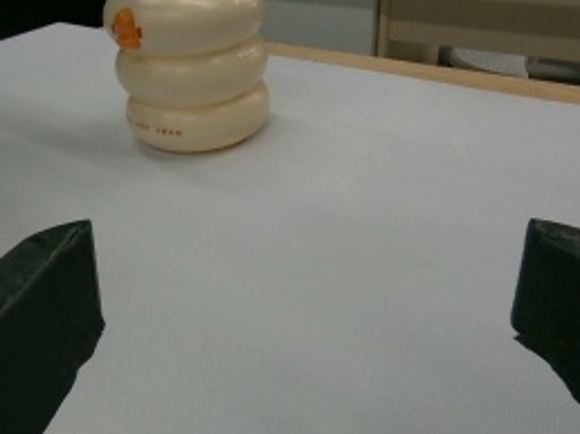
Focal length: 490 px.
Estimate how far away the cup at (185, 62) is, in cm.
31.4
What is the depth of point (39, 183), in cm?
31.1
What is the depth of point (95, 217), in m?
0.28
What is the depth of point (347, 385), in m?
0.18
